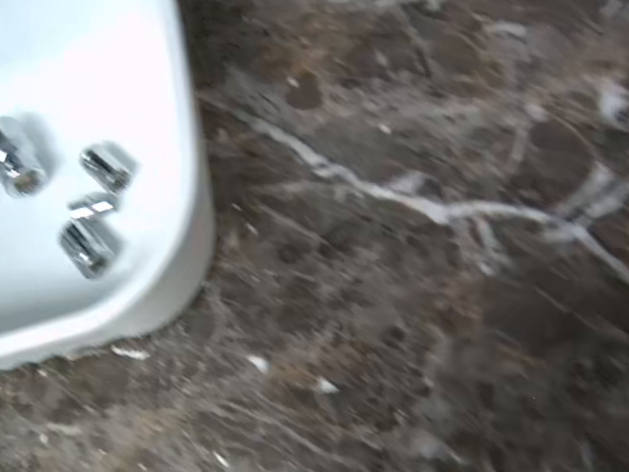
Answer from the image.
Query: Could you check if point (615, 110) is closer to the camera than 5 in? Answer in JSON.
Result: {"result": false}
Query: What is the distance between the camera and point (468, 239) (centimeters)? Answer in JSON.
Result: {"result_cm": 22.5}
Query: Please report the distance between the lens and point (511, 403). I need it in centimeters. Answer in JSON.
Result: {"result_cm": 20.5}
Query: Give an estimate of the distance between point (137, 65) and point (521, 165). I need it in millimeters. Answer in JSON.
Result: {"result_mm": 168}
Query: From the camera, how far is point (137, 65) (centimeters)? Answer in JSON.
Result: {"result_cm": 25.3}
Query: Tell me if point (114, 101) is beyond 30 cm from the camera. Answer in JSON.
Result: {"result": false}
